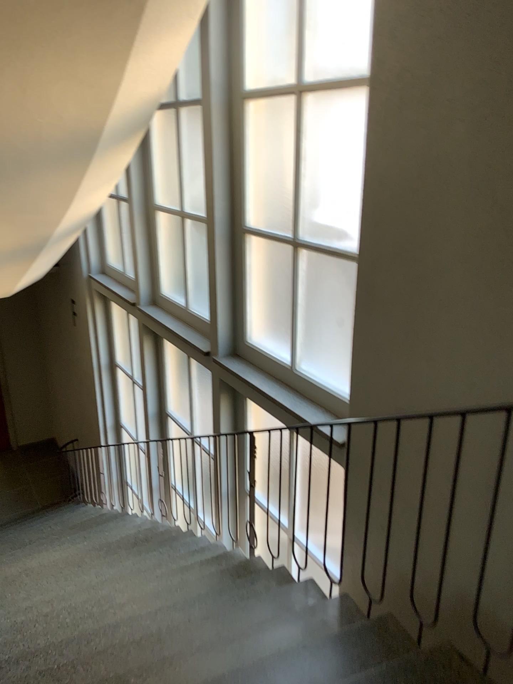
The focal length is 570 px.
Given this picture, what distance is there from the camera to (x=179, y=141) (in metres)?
4.68

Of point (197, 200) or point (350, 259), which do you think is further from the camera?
point (197, 200)

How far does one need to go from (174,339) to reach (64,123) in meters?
2.09

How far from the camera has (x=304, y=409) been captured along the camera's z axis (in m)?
3.51

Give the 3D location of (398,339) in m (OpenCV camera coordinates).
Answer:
(0.63, 0.02, 2.48)

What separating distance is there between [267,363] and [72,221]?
2296mm

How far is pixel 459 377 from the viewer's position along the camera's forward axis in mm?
2225

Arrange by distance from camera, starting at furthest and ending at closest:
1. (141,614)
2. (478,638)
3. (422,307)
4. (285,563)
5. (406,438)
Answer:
(285,563) → (141,614) → (406,438) → (422,307) → (478,638)

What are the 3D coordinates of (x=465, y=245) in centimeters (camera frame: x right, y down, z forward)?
(77, -33, 209)

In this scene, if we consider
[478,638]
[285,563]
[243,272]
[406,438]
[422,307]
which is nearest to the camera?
[478,638]

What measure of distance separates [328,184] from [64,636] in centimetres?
270

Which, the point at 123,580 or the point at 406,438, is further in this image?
the point at 123,580

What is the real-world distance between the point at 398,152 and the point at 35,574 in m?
3.78

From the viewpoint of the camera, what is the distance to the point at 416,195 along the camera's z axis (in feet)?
7.41

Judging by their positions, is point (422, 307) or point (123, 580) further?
point (123, 580)

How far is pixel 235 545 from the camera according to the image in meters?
3.85

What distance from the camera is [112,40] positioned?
281 centimetres

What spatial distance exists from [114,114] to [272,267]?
1.36 m

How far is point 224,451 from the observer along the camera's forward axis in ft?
13.1

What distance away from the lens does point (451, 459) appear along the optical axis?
90.7 inches

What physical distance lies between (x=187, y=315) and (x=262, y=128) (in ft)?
6.19

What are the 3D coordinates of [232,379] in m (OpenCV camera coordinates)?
(-0.17, 0.33, 4.20)

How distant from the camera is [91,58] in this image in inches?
114
